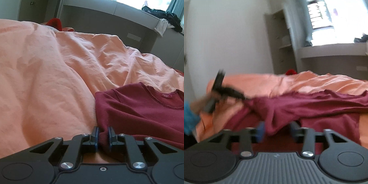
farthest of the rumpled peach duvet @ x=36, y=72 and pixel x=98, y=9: Pixel x=98, y=9
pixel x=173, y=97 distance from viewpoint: 34 centimetres
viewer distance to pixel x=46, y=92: 19 centimetres
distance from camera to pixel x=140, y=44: 204 centimetres
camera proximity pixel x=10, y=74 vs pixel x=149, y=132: Pixel x=149, y=132
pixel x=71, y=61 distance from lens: 39 centimetres
